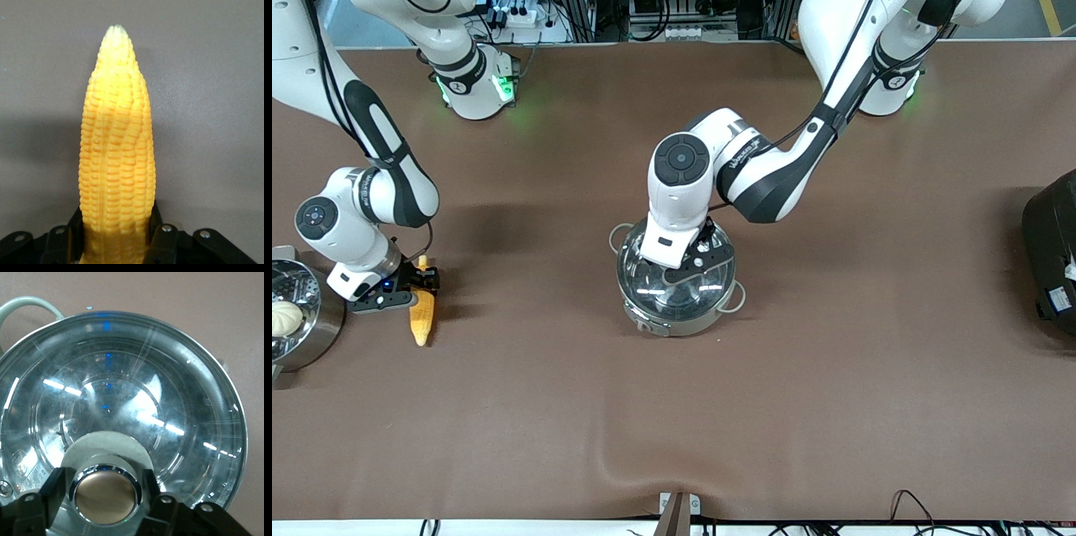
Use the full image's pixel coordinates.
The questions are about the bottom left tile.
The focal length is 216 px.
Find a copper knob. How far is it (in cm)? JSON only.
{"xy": [106, 495], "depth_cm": 13.1}
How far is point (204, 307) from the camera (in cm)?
29.1
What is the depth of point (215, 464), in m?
0.202
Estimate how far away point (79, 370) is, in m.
0.219
